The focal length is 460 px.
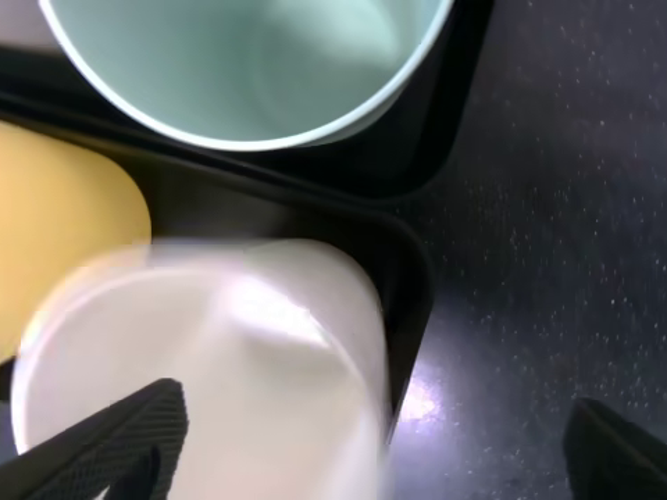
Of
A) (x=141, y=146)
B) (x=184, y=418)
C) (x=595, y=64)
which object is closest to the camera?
(x=184, y=418)

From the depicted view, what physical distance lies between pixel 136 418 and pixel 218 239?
3.78 inches

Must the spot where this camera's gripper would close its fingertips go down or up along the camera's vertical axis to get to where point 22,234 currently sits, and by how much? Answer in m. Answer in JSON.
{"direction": "up", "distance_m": 0.039}

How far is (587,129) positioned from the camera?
14.8 centimetres

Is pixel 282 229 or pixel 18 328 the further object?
pixel 282 229

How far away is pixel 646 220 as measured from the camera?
0.151 meters

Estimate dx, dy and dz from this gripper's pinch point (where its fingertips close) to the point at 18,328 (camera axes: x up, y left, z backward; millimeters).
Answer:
(18, 78, -9)

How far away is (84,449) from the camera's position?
0.235ft

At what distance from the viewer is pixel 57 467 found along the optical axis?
67 mm

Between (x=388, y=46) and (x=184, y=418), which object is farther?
(x=388, y=46)

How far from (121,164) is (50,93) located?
0.115 ft

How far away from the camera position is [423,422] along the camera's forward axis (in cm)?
17.1

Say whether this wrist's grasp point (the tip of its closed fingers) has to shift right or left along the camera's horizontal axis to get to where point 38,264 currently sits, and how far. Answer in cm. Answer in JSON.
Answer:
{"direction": "left", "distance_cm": 7.3}

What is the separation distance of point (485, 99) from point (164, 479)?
14.3 cm

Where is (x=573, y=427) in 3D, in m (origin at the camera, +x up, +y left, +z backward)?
(-0.038, -0.051, -0.092)

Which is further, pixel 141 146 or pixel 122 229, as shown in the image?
pixel 141 146

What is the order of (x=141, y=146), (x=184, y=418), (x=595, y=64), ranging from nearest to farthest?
(x=184, y=418), (x=595, y=64), (x=141, y=146)

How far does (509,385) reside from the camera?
167mm

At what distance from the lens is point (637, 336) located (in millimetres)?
158

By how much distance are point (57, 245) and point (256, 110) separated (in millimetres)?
71

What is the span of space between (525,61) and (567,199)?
4.9 cm

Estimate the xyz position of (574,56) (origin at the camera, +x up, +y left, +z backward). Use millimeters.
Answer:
(65, -81, -145)

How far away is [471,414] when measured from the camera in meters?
0.169

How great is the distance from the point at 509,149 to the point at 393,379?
0.094 metres

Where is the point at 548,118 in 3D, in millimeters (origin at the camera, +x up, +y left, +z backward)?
(45, -74, -151)

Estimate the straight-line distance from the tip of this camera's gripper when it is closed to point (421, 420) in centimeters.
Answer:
8.4

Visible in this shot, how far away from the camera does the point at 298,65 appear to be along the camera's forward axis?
15.5 cm
